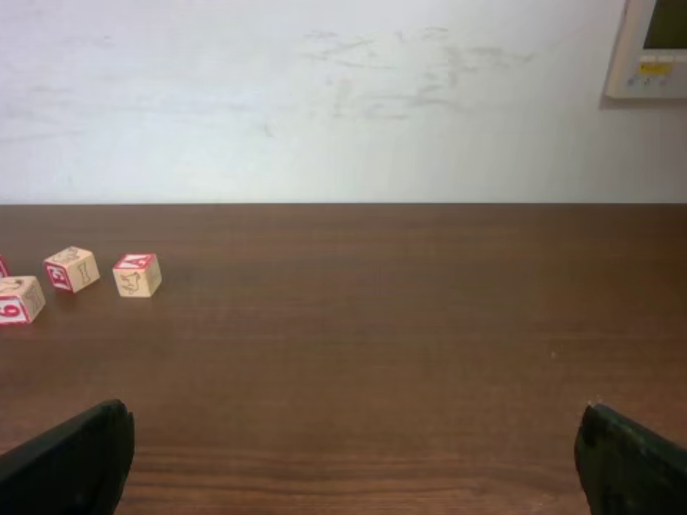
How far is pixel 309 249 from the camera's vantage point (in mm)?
518

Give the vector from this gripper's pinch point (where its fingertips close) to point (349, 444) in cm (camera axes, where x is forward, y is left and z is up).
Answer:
(20.0, -0.3, -8.4)

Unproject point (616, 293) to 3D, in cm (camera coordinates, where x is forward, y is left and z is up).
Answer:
(44.0, -26.3, -3.5)

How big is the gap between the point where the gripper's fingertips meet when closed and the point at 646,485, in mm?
52

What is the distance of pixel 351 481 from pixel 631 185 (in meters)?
0.571

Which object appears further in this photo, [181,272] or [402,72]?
[402,72]

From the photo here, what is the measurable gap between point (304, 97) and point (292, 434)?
1.325 ft

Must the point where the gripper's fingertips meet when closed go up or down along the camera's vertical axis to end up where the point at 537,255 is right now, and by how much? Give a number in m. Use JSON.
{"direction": "up", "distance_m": 0.037}

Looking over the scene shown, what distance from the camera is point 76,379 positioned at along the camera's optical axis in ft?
1.130

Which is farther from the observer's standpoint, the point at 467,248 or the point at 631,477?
the point at 467,248

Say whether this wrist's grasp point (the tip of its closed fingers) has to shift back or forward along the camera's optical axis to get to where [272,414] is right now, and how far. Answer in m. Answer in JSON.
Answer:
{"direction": "forward", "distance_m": 0.221}

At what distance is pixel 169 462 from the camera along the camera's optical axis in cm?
28.3

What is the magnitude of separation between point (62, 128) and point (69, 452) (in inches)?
24.48

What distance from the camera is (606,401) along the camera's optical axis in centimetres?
32.3

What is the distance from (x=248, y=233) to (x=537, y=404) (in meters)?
0.365

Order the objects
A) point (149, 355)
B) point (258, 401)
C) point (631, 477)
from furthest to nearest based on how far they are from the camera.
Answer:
point (149, 355) > point (258, 401) > point (631, 477)

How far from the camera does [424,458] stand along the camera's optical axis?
0.285 metres

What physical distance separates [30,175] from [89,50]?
0.191 m

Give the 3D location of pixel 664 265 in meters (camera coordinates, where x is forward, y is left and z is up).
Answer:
(0.489, -0.346, -0.008)

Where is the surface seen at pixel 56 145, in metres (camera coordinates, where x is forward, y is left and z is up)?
(0.592, 0.364, 0.143)

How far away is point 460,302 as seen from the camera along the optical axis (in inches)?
16.87

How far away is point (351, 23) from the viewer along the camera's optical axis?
52.1 cm

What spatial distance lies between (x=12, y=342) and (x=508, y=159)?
57.0 centimetres

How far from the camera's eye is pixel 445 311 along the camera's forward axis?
1.369 feet

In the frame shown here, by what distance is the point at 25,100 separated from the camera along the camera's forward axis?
0.565 meters

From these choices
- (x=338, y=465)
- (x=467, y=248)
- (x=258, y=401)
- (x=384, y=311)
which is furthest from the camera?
(x=467, y=248)

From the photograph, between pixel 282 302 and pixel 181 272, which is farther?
pixel 181 272
